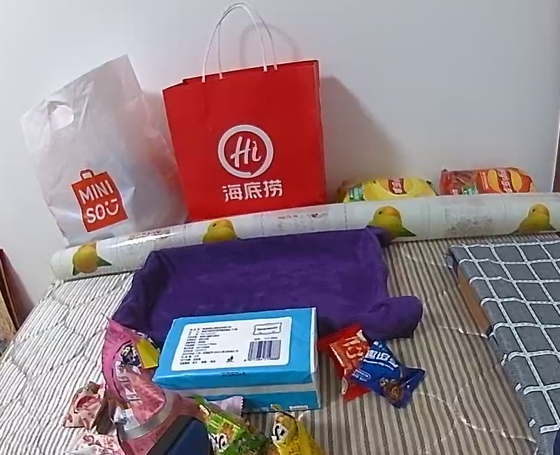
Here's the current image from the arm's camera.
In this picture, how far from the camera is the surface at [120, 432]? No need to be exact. The camera is 30 centimetres from the surface at [120, 432].
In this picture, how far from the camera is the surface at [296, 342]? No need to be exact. The camera is 37 centimetres from the surface at [296, 342].
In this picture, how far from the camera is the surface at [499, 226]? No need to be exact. The camera is 58 centimetres from the surface at [499, 226].
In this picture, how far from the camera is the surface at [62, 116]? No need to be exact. The camera is 57 centimetres from the surface at [62, 116].
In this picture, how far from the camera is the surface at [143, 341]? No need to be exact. The camera is 39 centimetres from the surface at [143, 341].
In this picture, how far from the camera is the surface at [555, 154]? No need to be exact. The camera is 69 centimetres from the surface at [555, 154].
